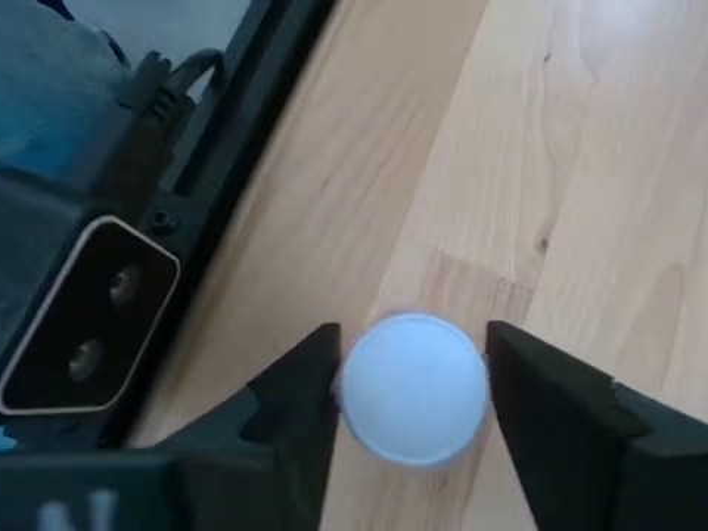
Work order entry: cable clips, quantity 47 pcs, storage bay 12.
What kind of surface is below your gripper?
A light wooden surface
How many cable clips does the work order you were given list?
The work order lists 47 pcs of cable clips.
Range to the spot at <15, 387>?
9.3 centimetres.
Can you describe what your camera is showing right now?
Two dark gripper fingers are on either side of a round, pale bluish-white object, with black equipment and a cable at the upper left.
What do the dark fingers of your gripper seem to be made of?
Black plastic or rubber
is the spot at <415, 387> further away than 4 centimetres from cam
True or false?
True.
